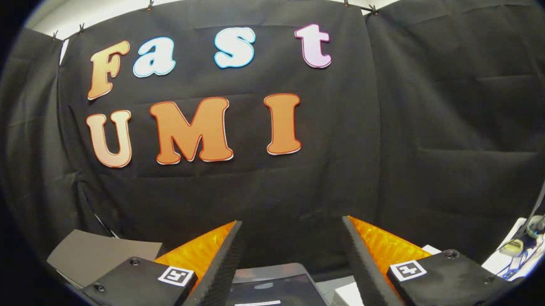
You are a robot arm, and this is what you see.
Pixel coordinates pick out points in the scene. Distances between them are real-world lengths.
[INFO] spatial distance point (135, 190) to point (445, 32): 180.9 centimeters
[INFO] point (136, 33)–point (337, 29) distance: 111.1 centimeters
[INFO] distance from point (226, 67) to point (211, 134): 36.1 centimeters
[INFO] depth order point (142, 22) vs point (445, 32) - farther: point (142, 22)
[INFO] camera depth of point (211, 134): 91.2 centimeters
